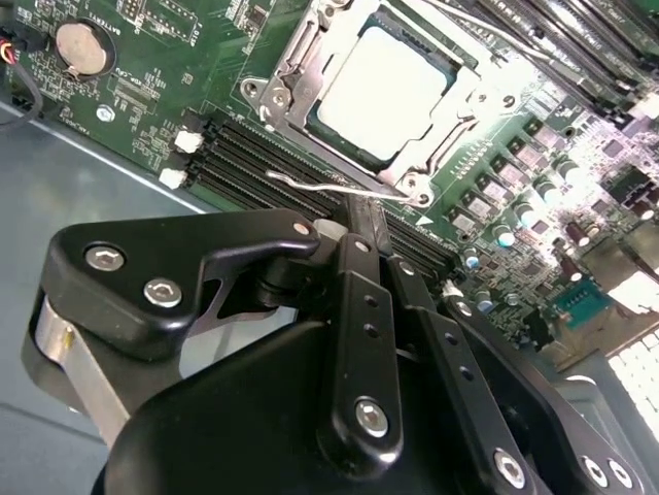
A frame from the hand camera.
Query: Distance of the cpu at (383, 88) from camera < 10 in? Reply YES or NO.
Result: YES
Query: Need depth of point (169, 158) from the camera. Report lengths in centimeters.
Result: Close to 17.7 cm.
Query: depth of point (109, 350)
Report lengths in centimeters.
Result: It's about 7.0 cm away.
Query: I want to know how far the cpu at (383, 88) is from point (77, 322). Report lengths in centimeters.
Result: 13.8 cm or so.
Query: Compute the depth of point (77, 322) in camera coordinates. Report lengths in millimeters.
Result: It's about 71 mm away.
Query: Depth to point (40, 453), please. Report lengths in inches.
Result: 4.0 in from the camera.
